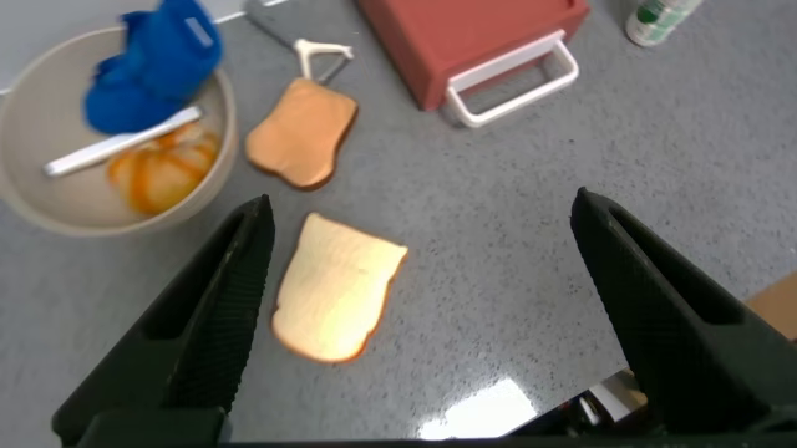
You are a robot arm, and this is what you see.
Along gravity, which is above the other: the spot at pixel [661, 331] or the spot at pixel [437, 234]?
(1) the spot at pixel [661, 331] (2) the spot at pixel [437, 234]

1

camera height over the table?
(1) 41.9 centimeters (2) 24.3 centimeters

1

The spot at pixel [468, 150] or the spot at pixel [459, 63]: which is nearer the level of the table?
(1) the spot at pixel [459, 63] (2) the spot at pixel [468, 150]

2

